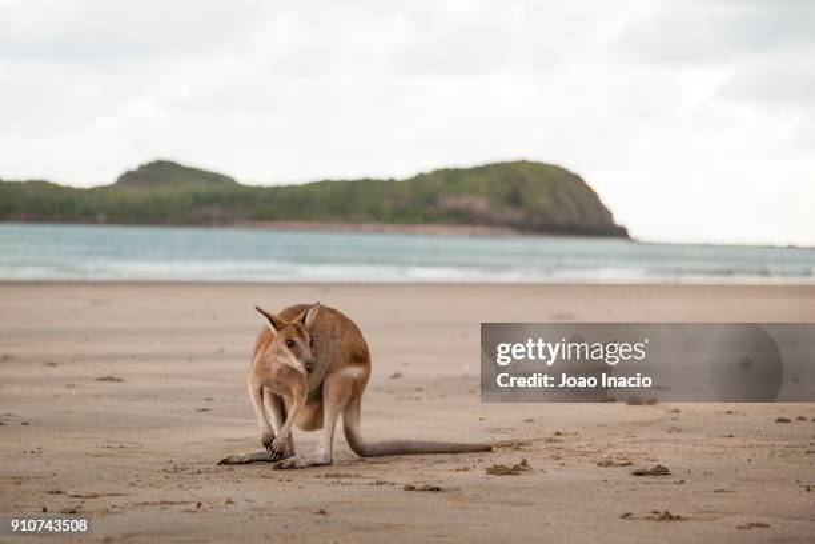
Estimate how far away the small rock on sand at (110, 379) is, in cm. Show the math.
Opposite edges: (95, 378), (123, 379)
Physical size ~ 23.7 cm
Apparent size = sqrt((123 - 95)**2 + (379 - 378)**2) = 28 px
Focal length ~ 1250 px
Distance from the camera = focal length * physical size / apparent size = 1250 * 23.7 / 28 = 1058.0 cm
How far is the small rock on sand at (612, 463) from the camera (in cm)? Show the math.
Opposite edges: (596, 462), (632, 463)
Physical size ~ 19.5 cm
Apparent size = sqrt((632 - 596)**2 + (463 - 462)**2) = 36 px
Distance from the camera = focal length * physical size / apparent size = 1250 * 19.5 / 36 = 677.1 cm
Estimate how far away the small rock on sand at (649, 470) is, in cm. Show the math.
Opposite edges: (631, 472), (670, 470)
Physical size ~ 20.2 cm
Apparent size = sqrt((670 - 631)**2 + (472 - 470)**2) = 39 px
Distance from the camera = focal length * physical size / apparent size = 1250 * 20.2 / 39 = 647.4 cm
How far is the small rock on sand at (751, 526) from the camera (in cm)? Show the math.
Opposite edges: (737, 527), (769, 524)
Physical size ~ 13.4 cm
Apparent size = sqrt((769 - 737)**2 + (527 - 524)**2) = 32 px
Distance from the camera = focal length * physical size / apparent size = 1250 * 13.4 / 32 = 523.4 cm
